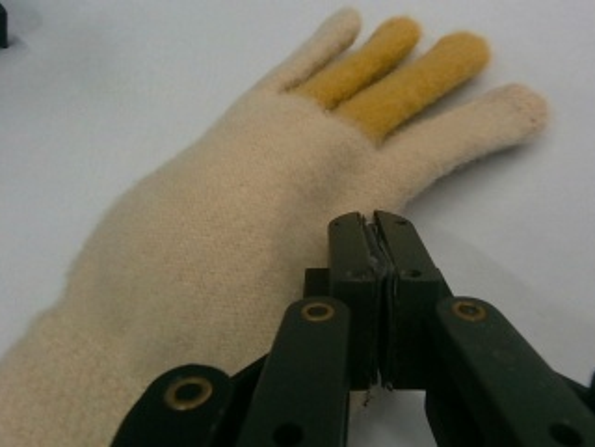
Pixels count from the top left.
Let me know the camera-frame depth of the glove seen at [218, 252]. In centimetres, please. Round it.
10 centimetres
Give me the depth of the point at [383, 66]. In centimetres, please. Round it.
14 centimetres
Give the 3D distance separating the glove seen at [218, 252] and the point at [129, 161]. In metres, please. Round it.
0.08 metres
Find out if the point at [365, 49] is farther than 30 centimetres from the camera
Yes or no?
No
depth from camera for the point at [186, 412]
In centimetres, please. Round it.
5 centimetres
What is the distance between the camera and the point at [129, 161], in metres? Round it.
0.16 metres
